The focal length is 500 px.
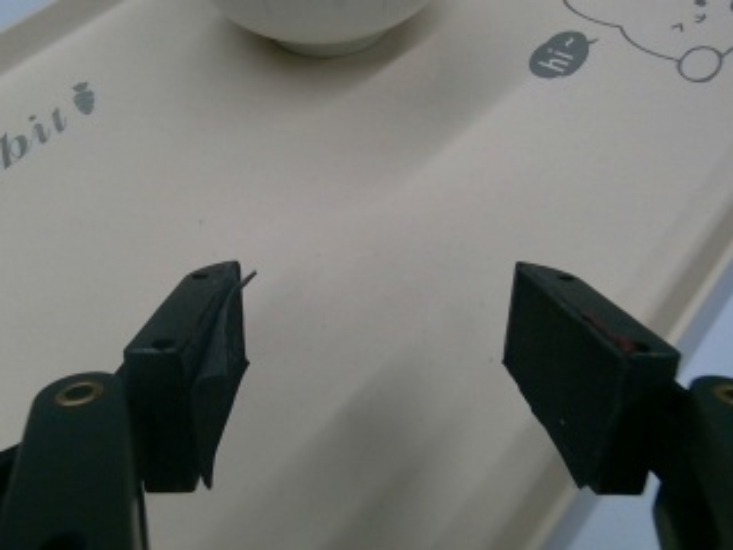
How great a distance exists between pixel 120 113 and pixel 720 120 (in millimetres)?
223

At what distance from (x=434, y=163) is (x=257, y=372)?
94mm

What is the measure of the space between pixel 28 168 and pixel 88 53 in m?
0.065

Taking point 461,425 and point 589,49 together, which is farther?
point 589,49

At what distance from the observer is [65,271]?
0.156 m

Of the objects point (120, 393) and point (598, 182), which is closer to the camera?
point (120, 393)

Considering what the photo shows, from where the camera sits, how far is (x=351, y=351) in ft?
0.472

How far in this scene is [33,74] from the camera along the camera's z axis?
0.201 metres

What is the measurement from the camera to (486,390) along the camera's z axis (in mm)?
139

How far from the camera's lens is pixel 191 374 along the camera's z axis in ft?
0.231

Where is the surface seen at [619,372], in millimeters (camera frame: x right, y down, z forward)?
(35, 14, 72)

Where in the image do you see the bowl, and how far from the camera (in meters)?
(319, 24), 0.167 meters

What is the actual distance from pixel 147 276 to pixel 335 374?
6.9 centimetres

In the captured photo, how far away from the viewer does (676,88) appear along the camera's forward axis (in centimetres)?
19.3

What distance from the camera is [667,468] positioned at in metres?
0.070

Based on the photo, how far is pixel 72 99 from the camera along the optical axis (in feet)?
0.636

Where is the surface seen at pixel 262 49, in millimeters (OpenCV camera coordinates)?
(-44, -96, 208)

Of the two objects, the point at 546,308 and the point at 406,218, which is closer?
the point at 546,308
